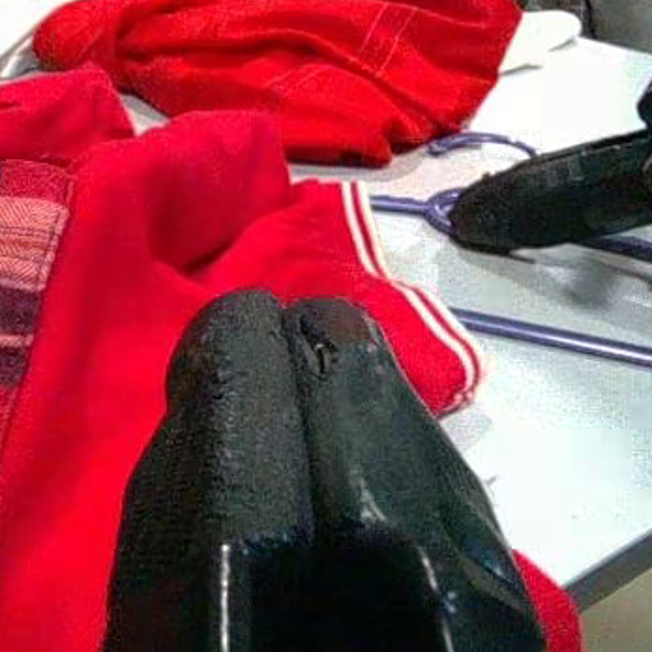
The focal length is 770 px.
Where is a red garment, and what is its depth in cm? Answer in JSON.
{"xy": [368, 45], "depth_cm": 40.4}
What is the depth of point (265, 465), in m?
0.06
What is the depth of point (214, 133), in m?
0.26
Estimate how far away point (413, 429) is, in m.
0.07
